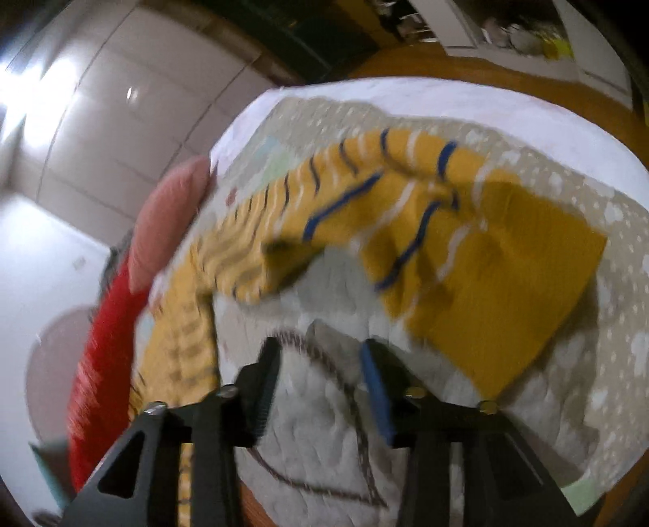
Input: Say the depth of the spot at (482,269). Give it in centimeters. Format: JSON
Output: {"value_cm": 9}
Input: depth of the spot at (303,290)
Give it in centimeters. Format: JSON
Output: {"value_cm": 18}
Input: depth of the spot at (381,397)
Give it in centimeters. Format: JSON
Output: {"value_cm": 8}
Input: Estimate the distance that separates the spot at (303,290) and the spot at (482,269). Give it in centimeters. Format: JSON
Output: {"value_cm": 12}
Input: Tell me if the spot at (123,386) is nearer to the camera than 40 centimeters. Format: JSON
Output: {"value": false}
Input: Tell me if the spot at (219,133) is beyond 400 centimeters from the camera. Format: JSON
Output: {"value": false}
